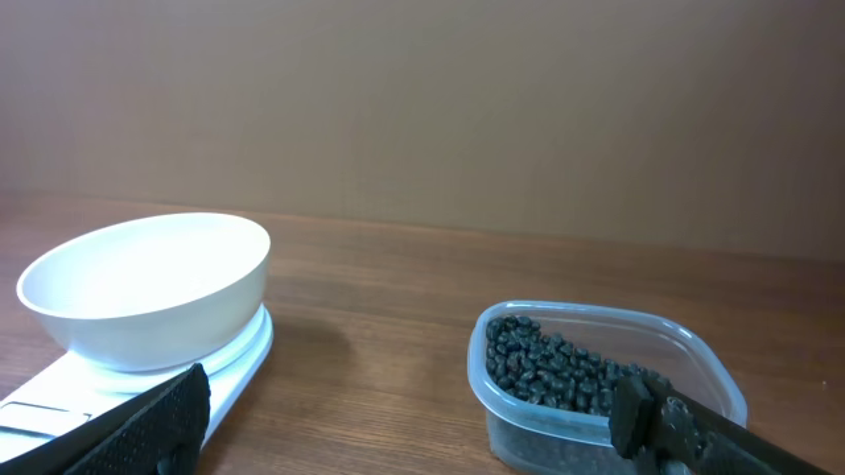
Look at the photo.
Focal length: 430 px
The approach-axis offset between the TCP and the white scale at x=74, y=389 is 15.9 cm.
The side-to-side move that centers the gripper on the white scale is 24.9 cm left.
Relative to the gripper, the white bowl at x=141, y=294 is on the left.
In the pointing direction, the distance still to close between the jaws and the white bowl is 25.0 cm.
